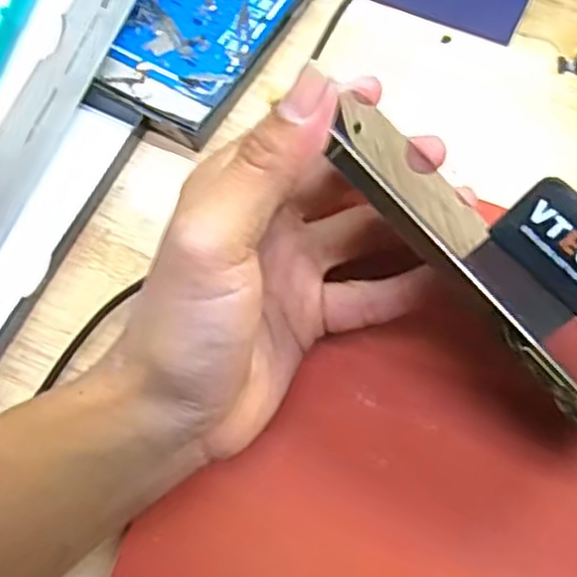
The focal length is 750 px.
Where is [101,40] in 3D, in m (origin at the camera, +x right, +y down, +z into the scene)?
(-0.081, -0.109, 0.323)

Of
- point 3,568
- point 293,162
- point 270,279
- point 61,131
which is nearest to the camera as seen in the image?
point 293,162

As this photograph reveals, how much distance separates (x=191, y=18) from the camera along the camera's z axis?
35.2 centimetres

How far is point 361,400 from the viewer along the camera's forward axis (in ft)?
0.980

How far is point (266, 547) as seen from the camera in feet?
0.941

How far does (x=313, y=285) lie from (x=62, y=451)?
104mm

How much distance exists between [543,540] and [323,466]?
0.085 metres

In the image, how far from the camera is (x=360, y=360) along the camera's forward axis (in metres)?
0.302

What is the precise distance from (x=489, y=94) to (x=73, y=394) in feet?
0.765

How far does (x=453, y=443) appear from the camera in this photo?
0.294 metres

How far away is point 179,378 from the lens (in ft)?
0.742

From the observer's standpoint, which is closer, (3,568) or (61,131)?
(3,568)

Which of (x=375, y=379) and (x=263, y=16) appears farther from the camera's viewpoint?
(x=263, y=16)

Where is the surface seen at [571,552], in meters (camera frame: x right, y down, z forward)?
(0.104, 0.096, 0.281)

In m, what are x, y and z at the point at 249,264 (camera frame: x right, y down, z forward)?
(-0.011, -0.008, 0.227)

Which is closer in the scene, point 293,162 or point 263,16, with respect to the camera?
point 293,162

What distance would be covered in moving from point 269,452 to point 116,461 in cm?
7.2

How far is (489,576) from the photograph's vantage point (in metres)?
0.285

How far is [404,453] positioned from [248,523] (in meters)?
0.064

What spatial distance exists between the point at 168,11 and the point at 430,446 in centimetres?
23.2

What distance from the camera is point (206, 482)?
0.288 meters

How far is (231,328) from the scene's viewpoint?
0.746ft

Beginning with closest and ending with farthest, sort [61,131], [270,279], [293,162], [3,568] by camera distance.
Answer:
[293,162], [3,568], [270,279], [61,131]
